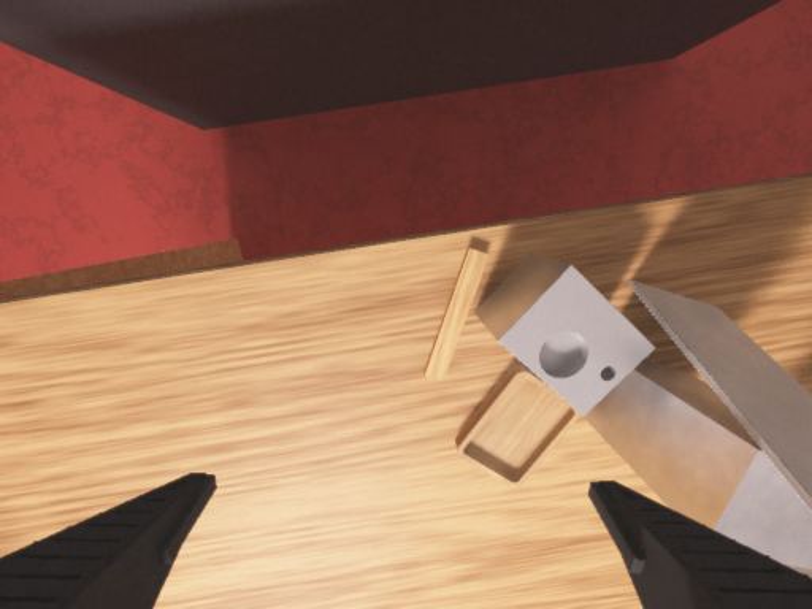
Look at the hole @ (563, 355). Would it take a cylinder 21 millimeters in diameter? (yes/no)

Yes.

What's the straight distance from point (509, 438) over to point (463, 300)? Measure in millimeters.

Roughly 140 millimeters.

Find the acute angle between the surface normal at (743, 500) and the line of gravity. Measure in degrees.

Roughly 0°.

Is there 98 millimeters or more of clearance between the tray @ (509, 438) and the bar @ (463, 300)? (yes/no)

No.

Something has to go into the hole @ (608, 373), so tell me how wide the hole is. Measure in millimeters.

Roughly 11 millimeters.

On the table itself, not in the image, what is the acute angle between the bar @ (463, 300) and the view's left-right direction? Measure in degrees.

Roughly 72°.

